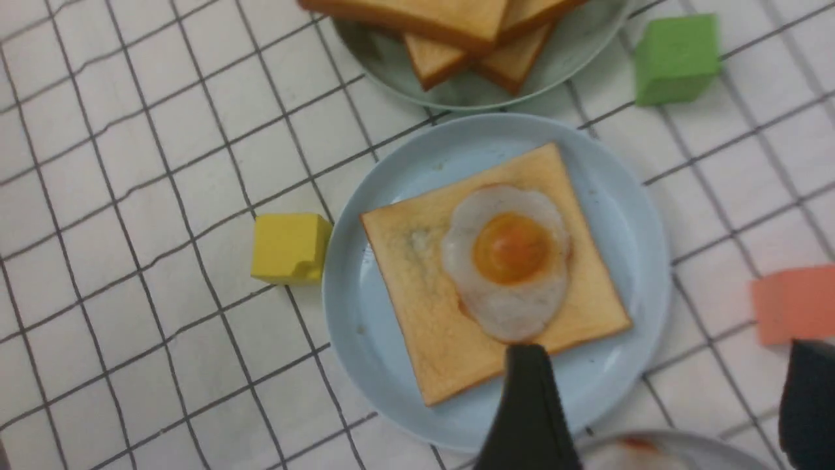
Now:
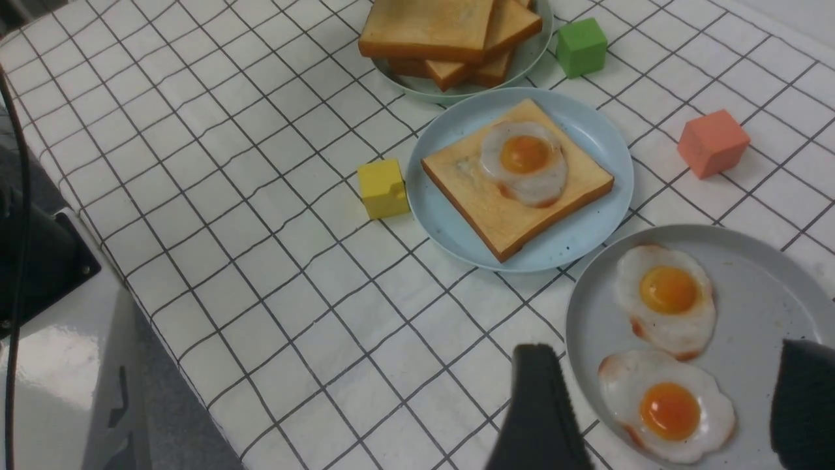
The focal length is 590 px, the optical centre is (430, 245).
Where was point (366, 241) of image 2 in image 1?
[258, 317]
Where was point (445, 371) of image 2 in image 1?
out of view
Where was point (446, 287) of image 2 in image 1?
[347, 423]
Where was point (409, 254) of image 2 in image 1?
[312, 356]
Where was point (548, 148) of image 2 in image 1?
[550, 250]
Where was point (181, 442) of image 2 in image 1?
hidden
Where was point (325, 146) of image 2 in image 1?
[241, 136]
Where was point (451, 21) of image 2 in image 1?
out of view
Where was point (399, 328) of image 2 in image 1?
[269, 467]
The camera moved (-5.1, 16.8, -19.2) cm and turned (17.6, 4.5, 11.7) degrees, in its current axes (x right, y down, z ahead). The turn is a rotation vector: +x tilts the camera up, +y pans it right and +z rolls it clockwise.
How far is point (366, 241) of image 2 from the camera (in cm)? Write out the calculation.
In image 1: (258, 317)
Lens distortion: small
With the camera's turn undone = (258, 317) rotated by (-17.6, -4.5, -11.7) degrees = (227, 563)
Shift in y = 563 - 241 = 322 px
Pixels from centre = 563 - 245 = 318 px
Depth = (focal length * move down - pixels from centre * move ahead) / shift = (590 * 16.8 - 318 * (-19.2)) / 322 = (9912 - (-6105.6)) / 322 = 16017.6 / 322 = 49.7 cm
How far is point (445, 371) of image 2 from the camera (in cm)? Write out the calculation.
In image 1: out of view, so can't triangulate
Depth: about 43.8 cm
